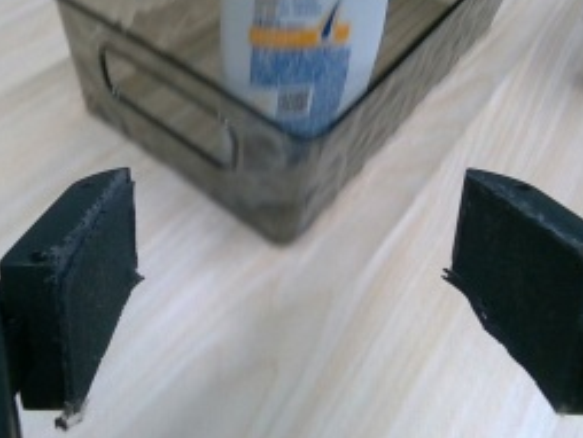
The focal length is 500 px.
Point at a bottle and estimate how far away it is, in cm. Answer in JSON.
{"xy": [308, 1], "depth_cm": 15.9}
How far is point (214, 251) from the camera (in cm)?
23.4
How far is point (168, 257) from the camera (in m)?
0.23
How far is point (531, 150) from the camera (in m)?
0.29
